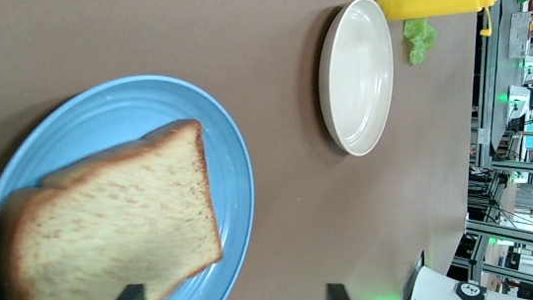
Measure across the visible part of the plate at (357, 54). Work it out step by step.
Actual span ≈ 19.3 cm
Edges: (356, 0), (356, 154)
Apparent span = 154 − 0 = 154 px
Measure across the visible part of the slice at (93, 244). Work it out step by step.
Actual span ≈ 14.1 cm
Edges: (1, 284), (210, 196)
Apparent span = √((210 − 1)² + (284 − 196)²) = 227 px
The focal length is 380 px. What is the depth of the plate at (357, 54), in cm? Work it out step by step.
Depth = focal length × actual span / apparent span = 380 × 19.3 / 154 = 47.6 cm
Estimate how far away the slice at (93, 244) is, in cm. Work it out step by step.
Depth = focal length × actual span / apparent span = 380 × 14.1 / 227 = 23.6 cm
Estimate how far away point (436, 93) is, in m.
0.921
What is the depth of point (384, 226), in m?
0.704
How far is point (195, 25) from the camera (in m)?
0.291
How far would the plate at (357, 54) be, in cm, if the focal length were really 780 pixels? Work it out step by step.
Depth = focal length × actual span / apparent span = 780 × 19.3 / 154 = 97.8 cm
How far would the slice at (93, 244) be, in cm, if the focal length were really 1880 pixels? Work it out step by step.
Depth = focal length × actual span / apparent span = 1880 × 14.1 / 227 = 116.8 cm
